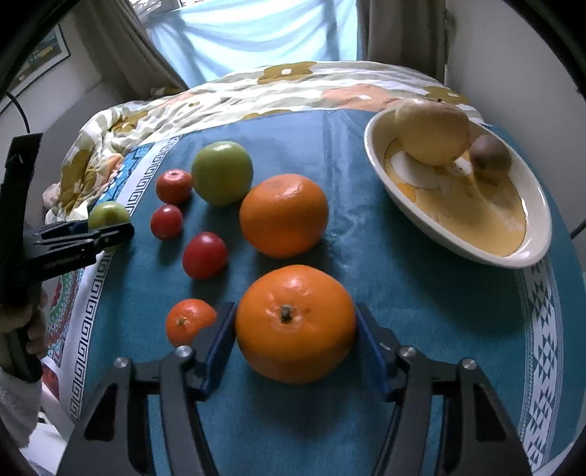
Along the viewing direction, how far away is the surface at (387, 218)?
Answer: Roughly 157 millimetres.
Which one is closer to the lens, the surface at (387, 169) or the surface at (321, 437), in this image?
Answer: The surface at (321, 437).
Estimate the distance that separates the surface at (318, 439) and the surface at (195, 185).
Answer: Roughly 197 millimetres.
In three-dimensional space, how far apart are the surface at (387, 218) and the surface at (387, 169)?
Answer: Roughly 51 millimetres.
Tell me whether the surface at (195, 185) is closer to the camera than the surface at (207, 372). Answer yes or no.
Answer: No.
Looking at this photo, what's the depth of the surface at (318, 439)?
Answer: Roughly 93 millimetres.
What is the distance between the camera and the surface at (278, 337)?
Answer: Roughly 84 millimetres.
How far is the surface at (278, 337) located from the surface at (207, 372)?
Answer: Roughly 31 millimetres.
